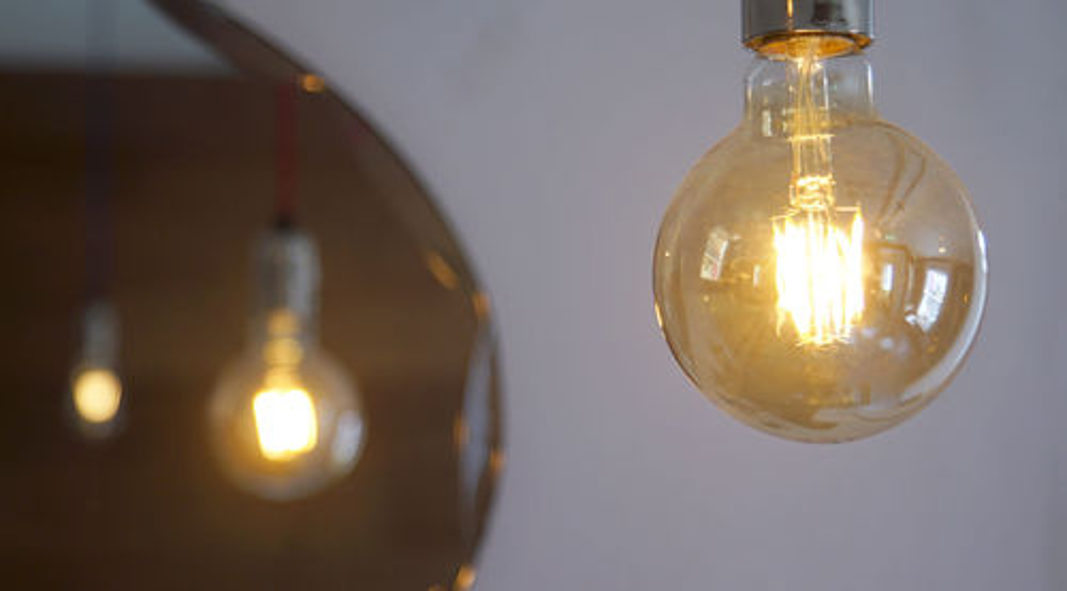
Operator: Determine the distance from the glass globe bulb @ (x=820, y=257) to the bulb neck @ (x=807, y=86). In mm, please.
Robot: About 55 mm apart.
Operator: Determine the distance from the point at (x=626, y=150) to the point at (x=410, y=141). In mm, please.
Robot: About 91 mm apart.
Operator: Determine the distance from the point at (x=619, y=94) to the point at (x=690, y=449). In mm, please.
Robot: About 153 mm apart.
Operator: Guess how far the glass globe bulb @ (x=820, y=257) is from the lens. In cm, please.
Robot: The camera is 43.7 cm from the glass globe bulb @ (x=820, y=257).
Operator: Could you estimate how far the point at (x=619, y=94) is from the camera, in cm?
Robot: Maybe 66.2 cm.
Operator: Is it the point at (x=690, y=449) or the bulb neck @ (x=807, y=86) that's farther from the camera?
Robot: The point at (x=690, y=449) is more distant.
